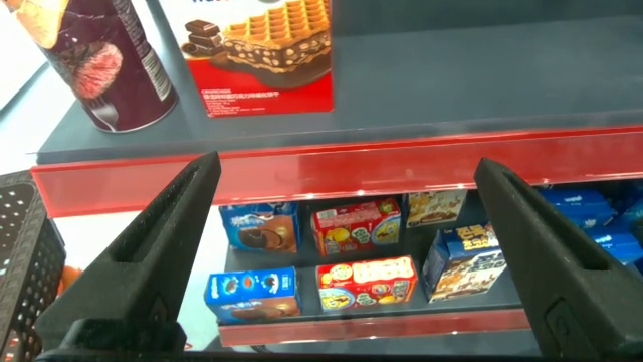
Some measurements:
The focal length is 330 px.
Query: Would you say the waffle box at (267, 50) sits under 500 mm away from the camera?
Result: yes
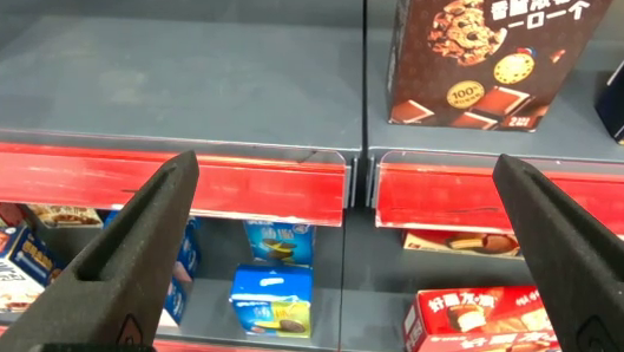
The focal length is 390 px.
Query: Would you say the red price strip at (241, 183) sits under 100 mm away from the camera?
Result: no
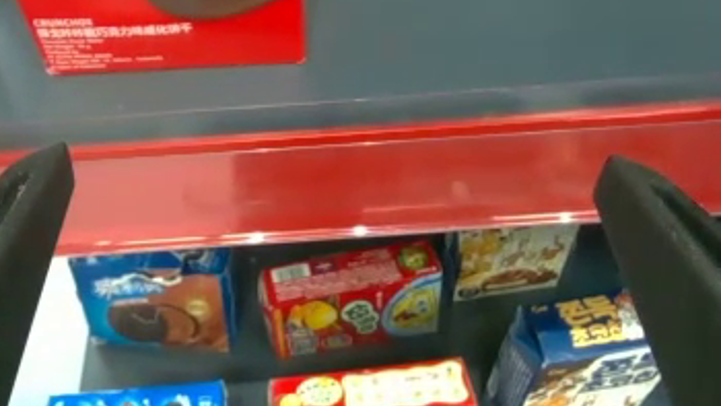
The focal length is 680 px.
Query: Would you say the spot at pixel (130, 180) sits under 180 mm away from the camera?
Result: no
